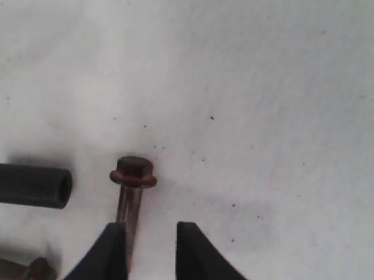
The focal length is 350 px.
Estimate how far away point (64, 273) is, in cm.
17.2
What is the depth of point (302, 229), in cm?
15.5
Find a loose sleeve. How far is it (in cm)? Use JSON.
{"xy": [28, 185], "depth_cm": 15.2}
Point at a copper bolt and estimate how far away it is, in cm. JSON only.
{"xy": [133, 186], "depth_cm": 15.2}
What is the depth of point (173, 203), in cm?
16.1
